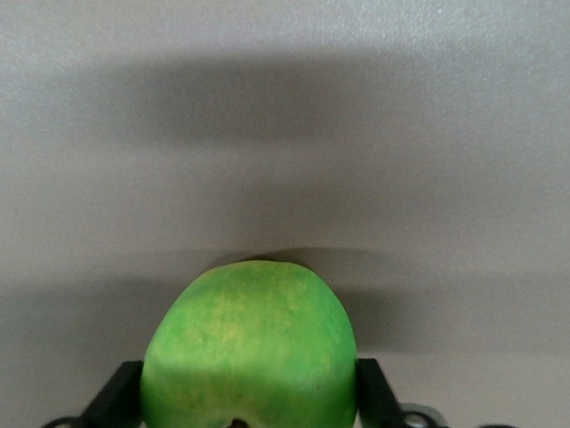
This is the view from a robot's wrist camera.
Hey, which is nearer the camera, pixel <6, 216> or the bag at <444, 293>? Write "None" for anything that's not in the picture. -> None
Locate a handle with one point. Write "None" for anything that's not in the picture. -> None
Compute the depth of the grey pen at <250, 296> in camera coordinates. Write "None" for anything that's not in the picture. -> None
How far does the camera sit from pixel <258, 59>? -> 5.8 inches
Which of the apple at <249, 380> and pixel <416, 378> is at the front, depth-wise? Write "None" for anything that's not in the picture. -> The apple at <249, 380>
